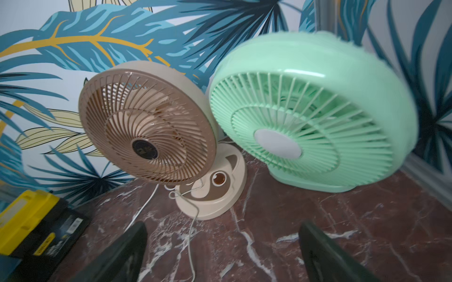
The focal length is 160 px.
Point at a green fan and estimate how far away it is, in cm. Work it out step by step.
Position in the image: (313, 117)
Opposite edges: (244, 42), (390, 175)
Span in the image = sqrt((390 - 244)^2 + (175 - 42)^2) = 197 px
True span: about 17.4 cm
Distance = focal length * true span / span in the image = 160 * 17.4 / 197 = 14.1 cm
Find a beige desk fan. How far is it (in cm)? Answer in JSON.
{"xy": [147, 127], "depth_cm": 25.0}
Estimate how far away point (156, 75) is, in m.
0.211
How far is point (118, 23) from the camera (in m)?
0.374
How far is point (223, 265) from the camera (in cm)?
30.7
